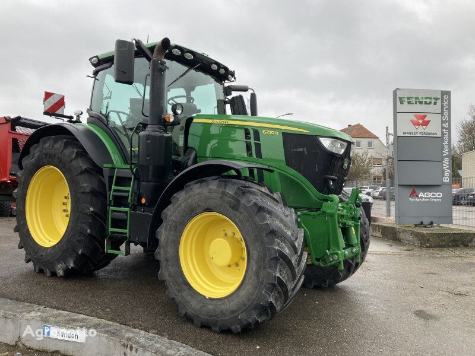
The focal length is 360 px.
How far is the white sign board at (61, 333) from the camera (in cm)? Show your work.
Edges: (42, 331), (86, 336)
Physical span ≈ 32.0 cm
Span in pixels = √((86 - 42)² + (336 - 331)²) = 44 px
Distance = focal length × physical span / span in pixels = 360 × 32.0 / 44 = 261.8 cm
